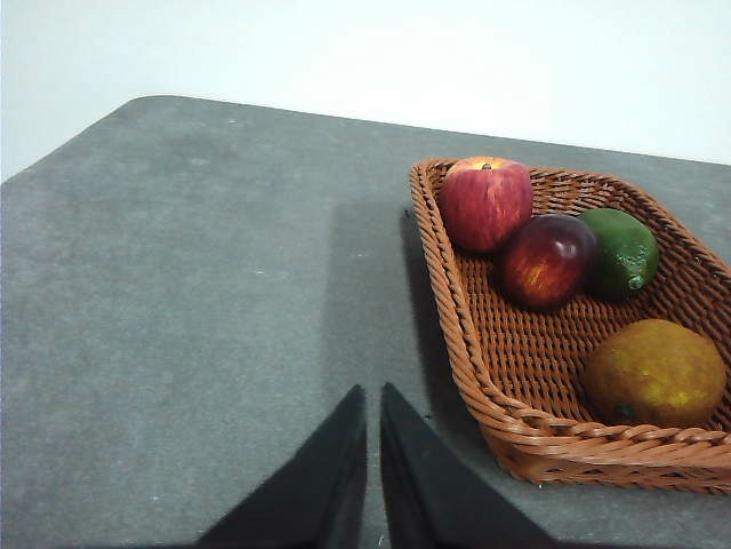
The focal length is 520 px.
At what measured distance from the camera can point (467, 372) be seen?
0.217 meters

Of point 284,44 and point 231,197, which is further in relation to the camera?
point 284,44

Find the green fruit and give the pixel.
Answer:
(623, 252)

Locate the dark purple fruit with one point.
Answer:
(546, 259)

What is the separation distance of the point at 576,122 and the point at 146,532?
716 mm

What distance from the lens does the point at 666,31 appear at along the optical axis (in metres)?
0.663

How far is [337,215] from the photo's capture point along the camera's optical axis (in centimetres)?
46.7

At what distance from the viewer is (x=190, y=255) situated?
1.258 ft

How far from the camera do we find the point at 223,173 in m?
0.516

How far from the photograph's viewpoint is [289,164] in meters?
0.558

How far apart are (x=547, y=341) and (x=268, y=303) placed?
18.2 cm

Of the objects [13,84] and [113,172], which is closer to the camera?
[113,172]

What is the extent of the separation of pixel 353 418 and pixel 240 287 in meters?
0.270

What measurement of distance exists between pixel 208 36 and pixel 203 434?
0.570 metres

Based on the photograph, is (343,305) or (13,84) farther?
(13,84)

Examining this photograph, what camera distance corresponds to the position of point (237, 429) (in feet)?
0.841

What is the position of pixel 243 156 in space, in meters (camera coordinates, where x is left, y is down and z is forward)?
(0.141, -0.129, 0.562)

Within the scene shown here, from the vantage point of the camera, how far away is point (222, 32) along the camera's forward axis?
0.656 m

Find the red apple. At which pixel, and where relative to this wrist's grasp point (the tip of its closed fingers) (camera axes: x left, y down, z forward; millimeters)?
(486, 203), offset (-79, -81, 247)

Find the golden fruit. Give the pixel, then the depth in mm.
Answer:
(652, 373), 250 mm

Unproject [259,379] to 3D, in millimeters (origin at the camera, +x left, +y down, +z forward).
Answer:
(63, 57, 286)
